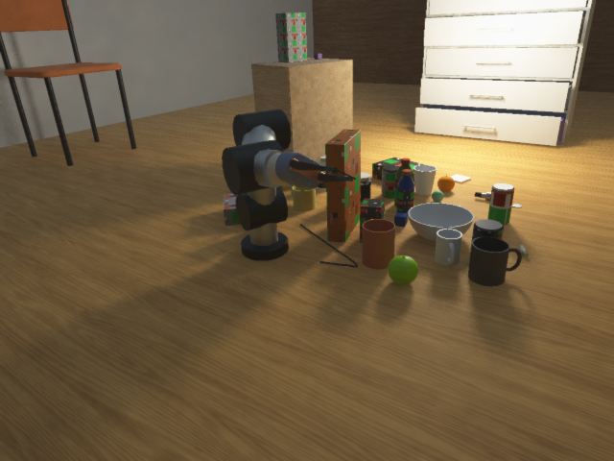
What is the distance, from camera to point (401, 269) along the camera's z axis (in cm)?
110.9

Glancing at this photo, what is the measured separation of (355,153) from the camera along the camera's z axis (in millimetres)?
1377

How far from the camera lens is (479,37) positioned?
90.16 inches

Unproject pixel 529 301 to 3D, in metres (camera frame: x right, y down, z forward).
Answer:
(0.520, 0.165, 1.059)

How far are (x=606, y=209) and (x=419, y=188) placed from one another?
619 millimetres

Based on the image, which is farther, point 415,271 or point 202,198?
point 202,198

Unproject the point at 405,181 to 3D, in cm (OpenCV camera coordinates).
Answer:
(32.7, -16.1, 150.4)

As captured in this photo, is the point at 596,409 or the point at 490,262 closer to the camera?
the point at 596,409

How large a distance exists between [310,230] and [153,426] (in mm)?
808

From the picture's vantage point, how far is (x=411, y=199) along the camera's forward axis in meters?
1.525

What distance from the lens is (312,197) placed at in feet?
5.286

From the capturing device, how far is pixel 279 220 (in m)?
1.294

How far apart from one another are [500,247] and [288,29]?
1.171 metres

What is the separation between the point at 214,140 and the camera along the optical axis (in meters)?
2.693

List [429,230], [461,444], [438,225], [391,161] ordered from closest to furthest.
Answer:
[461,444] → [429,230] → [438,225] → [391,161]

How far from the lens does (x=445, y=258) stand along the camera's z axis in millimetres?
1218

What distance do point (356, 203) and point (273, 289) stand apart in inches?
18.07
